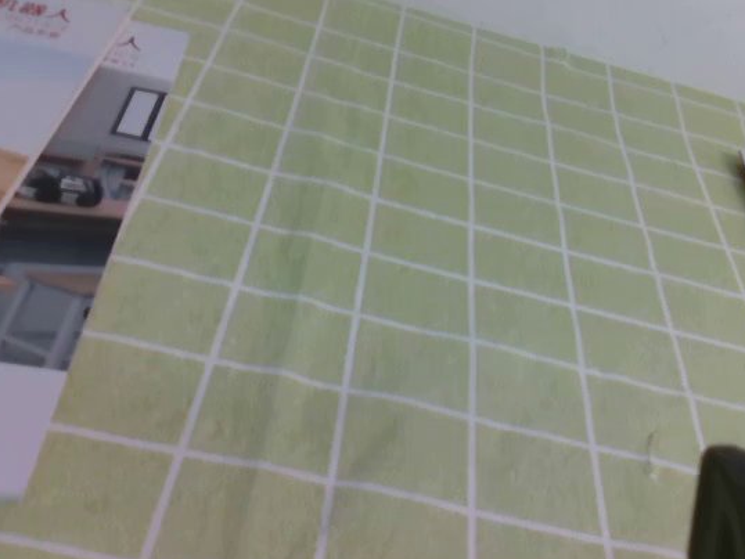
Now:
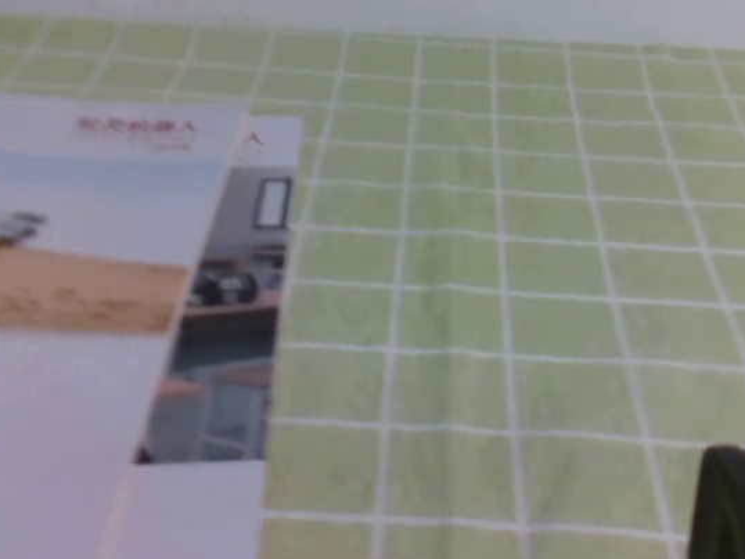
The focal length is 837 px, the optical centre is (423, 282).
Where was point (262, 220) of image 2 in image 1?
[123, 128]
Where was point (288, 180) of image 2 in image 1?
[161, 94]
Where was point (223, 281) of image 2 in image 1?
[64, 180]
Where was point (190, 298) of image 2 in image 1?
[21, 189]
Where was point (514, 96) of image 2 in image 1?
[414, 66]
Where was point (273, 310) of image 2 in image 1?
[115, 221]
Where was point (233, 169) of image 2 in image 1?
[101, 69]
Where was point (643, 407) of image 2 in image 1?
[475, 386]
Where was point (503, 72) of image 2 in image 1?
[408, 40]
